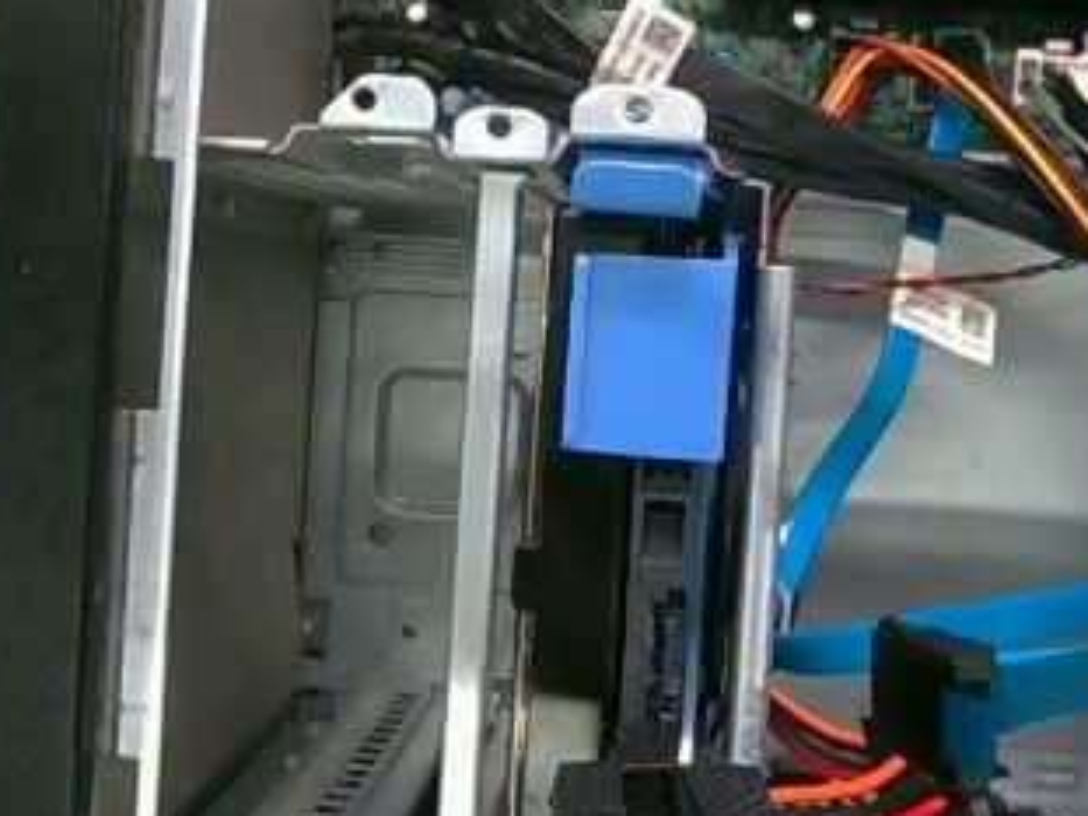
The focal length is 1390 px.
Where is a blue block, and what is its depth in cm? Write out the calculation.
Pixel: (652, 316)
Opposite edges: (643, 457), (656, 258)
Span in the image = √((656 - 643)² + (457 - 258)²) = 199 px
Real span ≈ 2.6 cm
Depth = focal length × real span / span in the image = 1390 × 2.6 / 199 = 18.2 cm
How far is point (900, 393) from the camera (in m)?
0.268
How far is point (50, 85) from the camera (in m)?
0.172
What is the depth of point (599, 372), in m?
0.183
